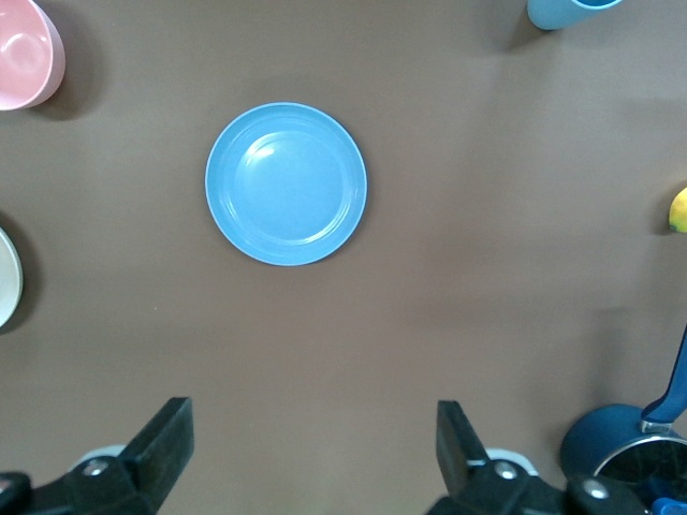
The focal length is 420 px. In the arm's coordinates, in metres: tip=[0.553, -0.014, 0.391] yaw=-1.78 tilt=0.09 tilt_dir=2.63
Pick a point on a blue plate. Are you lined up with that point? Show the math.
Blue plate: pixel (286, 182)
Going straight down, the gripper lands at: (342, 246)
Offset right in the image ≈ -0.070 m
Offset up in the image ≈ 0.083 m
Image right, in the arm's axes = (cos(yaw), sin(yaw)) = (cos(-1.78), sin(-1.78)) = (-0.208, -0.978)
Image up, in the arm's axes = (-sin(yaw), cos(yaw)) = (0.978, -0.208)
Move = offset right * image right + offset up * image up = -0.070 * (-0.208, -0.978) + 0.083 * (0.978, -0.208) = (0.096, 0.051) m
Goal = tip + move = (0.553, -0.014) + (0.096, 0.051) = (0.649, 0.037) m
Length of the move = sqrt(0.096^2 + 0.051^2) = 0.109 m
Lined up (within 0.02 m)? 0.109 >= 0.02, so no
